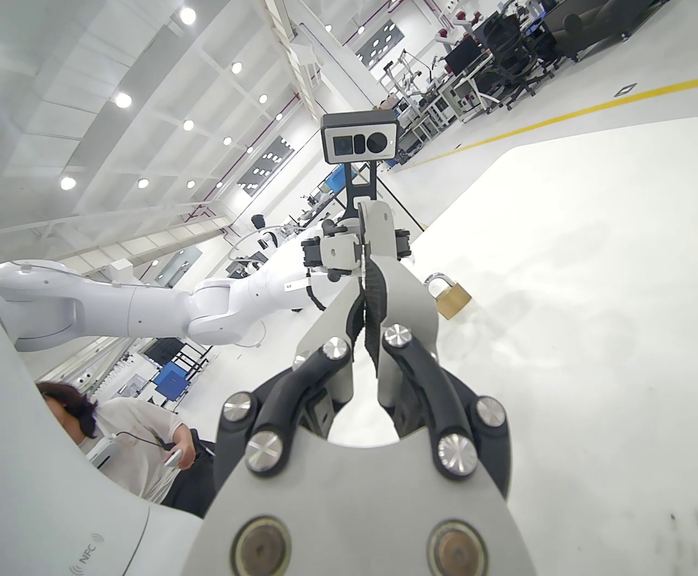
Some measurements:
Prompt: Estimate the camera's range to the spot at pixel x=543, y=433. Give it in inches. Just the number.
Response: 6.7

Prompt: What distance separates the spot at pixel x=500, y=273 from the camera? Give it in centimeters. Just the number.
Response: 32.8

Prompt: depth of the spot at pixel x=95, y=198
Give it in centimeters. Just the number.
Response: 360.7

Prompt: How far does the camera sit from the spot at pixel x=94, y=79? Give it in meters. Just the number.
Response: 2.347

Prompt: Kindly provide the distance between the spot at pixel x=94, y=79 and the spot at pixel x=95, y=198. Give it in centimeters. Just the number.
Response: 192.8

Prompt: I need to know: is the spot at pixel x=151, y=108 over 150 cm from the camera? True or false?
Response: True.

